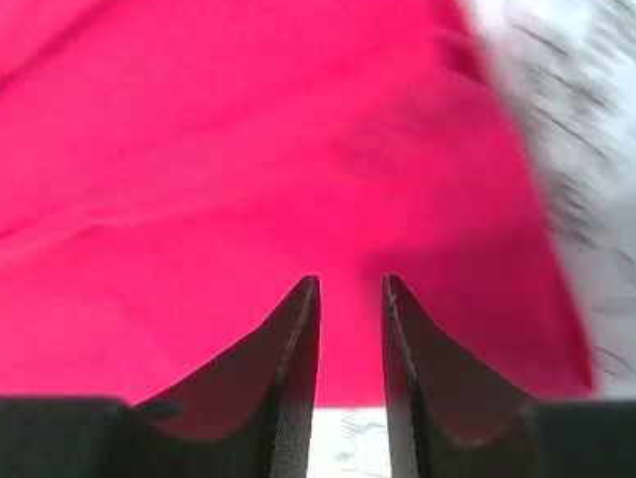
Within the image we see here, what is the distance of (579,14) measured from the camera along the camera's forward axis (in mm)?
127

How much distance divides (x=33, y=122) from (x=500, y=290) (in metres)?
0.18

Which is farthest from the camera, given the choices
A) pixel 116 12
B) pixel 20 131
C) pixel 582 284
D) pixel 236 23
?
pixel 20 131

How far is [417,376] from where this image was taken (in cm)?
8.9

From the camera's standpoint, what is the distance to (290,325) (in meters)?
0.11

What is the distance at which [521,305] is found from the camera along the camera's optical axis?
5.91 inches

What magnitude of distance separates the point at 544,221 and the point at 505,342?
3.2 cm

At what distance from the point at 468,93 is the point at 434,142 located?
0.01m

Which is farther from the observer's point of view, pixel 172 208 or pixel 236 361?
pixel 172 208

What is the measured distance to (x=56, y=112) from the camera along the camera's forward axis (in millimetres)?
236

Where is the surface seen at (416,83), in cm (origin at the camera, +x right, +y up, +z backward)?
(2.3, 3.6, -14.7)

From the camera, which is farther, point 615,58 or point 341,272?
point 341,272

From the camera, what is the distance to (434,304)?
0.17 m

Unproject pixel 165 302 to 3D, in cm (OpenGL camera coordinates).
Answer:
(-5.3, -2.2, -23.1)

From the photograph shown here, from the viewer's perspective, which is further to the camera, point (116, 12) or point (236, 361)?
point (116, 12)

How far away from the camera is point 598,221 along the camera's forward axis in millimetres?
136

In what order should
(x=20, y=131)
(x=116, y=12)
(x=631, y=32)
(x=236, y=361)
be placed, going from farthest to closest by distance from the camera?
(x=20, y=131) > (x=116, y=12) > (x=631, y=32) > (x=236, y=361)

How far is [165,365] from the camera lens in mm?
241

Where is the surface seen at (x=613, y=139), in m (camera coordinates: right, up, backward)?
(0.061, 0.021, -0.130)

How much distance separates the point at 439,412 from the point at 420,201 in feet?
0.31

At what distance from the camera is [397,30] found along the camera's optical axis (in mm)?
148

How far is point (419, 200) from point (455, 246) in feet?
0.05
